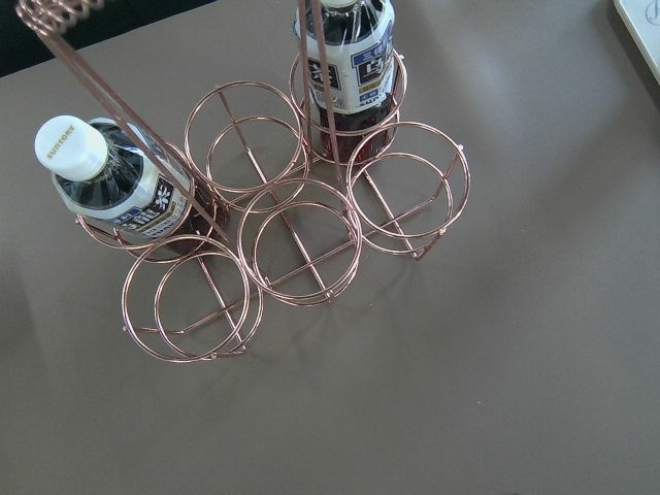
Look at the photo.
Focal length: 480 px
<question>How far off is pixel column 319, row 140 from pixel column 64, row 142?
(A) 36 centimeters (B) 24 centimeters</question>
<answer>B</answer>
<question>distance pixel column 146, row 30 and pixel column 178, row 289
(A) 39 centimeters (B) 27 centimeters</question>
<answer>B</answer>
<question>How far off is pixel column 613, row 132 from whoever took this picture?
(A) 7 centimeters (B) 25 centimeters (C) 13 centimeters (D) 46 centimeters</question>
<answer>D</answer>
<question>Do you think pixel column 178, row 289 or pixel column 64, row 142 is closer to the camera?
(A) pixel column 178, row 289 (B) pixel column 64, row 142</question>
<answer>B</answer>
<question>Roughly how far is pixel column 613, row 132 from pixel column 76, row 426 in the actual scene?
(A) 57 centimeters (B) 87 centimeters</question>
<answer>A</answer>
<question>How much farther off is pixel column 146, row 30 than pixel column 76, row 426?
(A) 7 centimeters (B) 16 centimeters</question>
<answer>A</answer>
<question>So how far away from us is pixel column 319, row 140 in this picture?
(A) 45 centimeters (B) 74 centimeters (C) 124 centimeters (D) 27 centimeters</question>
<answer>A</answer>
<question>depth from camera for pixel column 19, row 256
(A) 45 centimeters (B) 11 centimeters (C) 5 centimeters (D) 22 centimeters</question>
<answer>A</answer>
